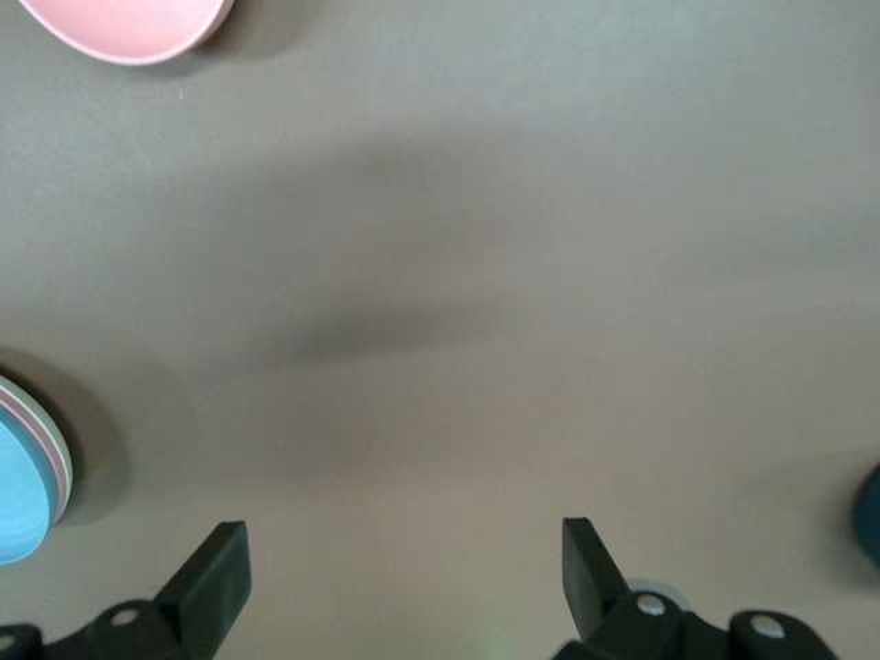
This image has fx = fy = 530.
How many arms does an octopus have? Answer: An octopus has eight arms.
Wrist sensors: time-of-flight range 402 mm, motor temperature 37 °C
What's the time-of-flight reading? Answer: 402 mm
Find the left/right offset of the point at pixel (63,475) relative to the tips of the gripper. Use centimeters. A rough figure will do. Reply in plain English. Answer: The TCP must translate sideways to align with the point at pixel (63,475), by 31 centimeters left.
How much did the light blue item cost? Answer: I can't tell its price from the photo.
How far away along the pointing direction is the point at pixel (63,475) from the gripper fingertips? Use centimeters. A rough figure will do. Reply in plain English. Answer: The remaining forward travel before the fingers are even with the point at pixel (63,475) is 28 centimeters.
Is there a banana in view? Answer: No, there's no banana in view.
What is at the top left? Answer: A pink, rounded, bowl-like object
